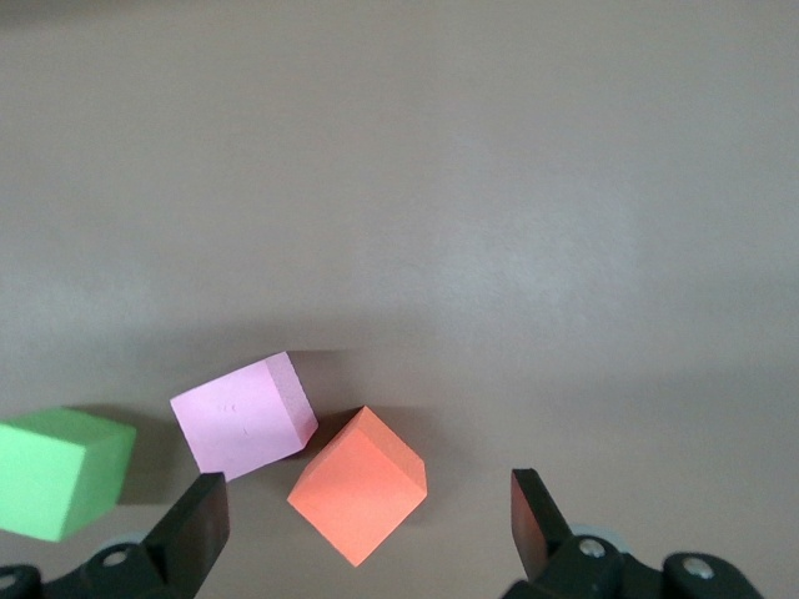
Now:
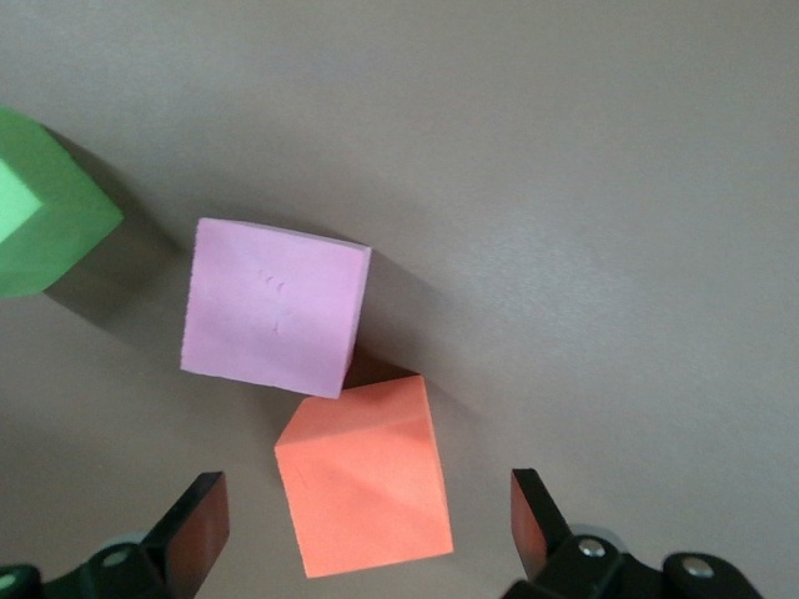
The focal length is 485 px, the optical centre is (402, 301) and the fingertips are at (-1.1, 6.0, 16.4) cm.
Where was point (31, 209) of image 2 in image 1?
[81, 454]
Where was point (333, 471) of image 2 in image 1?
[328, 491]
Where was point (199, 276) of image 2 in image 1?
[188, 431]
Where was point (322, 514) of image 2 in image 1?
[338, 521]
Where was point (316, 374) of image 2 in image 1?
[283, 442]
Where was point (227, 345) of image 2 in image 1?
[225, 457]
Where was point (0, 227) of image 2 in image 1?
[71, 474]
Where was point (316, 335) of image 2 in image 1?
[268, 420]
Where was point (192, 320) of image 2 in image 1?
[199, 457]
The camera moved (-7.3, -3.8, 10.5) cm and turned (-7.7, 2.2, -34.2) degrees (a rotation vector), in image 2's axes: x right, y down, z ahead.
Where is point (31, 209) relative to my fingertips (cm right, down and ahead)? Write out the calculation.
Same point in image 1: (81, 454)
Lens distortion: small
Without the rotation = (81, 454) rotated by (7.7, -2.2, 34.2) degrees = (44, 178)
Disparity in y = 178 - 209 = -31 px
Pixels from centre = 178 - 301 = -123 px
Depth = (focal length * move down - pixels from centre * move ahead) / disparity = (485 * (-3.8) - (-123) * 10.5) / (-31) = (-1843 - (-1291.5)) / (-31) = -551.5 / (-31) = 17.8 cm
Right of the camera ≈ -13.8 cm
Down from the camera ≈ -3.4 cm
From the fingertips = (right, down, depth) - fingertips = (-13.8, -3.4, 17.8) - (-1.1, 6.0, 16.4) = (-12.7, -9.4, 1.4) cm
Is that point where the fingertips would close? no
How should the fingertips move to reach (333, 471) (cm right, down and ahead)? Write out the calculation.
Same point in image 1: (328, 491)
Lens distortion: small
Without the rotation = (328, 491) rotated by (7.7, -2.2, 34.2) degrees = (239, 348)
Disparity in y = 348 - 471 = -123 px
Pixels from centre = 348 - 301 = 47 px
Depth = (focal length * move down - pixels from centre * move ahead) / disparity = (485 * (-3.8) - 47 * 10.5) / (-123) = (-1843 - 493.5) / (-123) = -2336.5 / (-123) = 19.0 cm
Right of the camera = (x - centre x) * depth / focal length = (333 - 402) * 19.0 / 485 = -2.7 cm
Down from the camera = (y - centre y) * depth / focal length = (471 - 301) * 19.0 / 485 = 6.7 cm
From the fingertips = (right, down, depth) - fingertips = (-2.7, 6.7, 19.0) - (-1.1, 6.0, 16.4) = (-1.6, 0.7, 2.6) cm
Is that point where the fingertips would close? no
